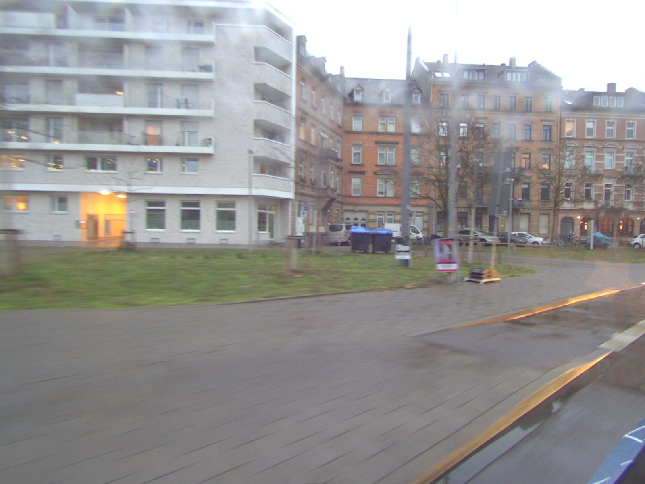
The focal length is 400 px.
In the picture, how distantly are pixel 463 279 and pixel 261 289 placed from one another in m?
6.27

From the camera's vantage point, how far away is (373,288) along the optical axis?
30.2 feet

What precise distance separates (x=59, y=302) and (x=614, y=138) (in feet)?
196

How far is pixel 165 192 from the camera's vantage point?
31.2m

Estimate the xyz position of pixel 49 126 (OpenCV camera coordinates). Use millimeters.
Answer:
(-6176, -2525, 8930)

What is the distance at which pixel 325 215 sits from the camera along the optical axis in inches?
1653

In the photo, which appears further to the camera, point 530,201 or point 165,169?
point 530,201

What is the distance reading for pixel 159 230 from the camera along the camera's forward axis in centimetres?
3140

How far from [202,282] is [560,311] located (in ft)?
25.8

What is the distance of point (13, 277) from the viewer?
8.14 m

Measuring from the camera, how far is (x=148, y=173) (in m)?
30.8

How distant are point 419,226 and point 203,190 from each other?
2354 centimetres

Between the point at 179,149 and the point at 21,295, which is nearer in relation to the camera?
the point at 21,295

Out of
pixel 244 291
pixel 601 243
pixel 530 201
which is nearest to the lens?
pixel 244 291

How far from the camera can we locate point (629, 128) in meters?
49.1

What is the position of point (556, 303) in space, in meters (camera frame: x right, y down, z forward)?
(5.12, 1.29, 8.88)

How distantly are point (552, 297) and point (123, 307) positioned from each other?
8.99 metres

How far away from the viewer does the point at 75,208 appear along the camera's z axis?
31.0 metres

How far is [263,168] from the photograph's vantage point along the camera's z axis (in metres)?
36.8

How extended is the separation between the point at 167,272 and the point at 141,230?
22432 millimetres

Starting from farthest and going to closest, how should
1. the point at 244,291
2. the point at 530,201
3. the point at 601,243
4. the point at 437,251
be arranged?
the point at 530,201
the point at 601,243
the point at 437,251
the point at 244,291

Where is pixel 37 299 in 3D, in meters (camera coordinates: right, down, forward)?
(-4.98, 0.96, 6.91)

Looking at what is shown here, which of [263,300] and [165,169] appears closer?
[263,300]
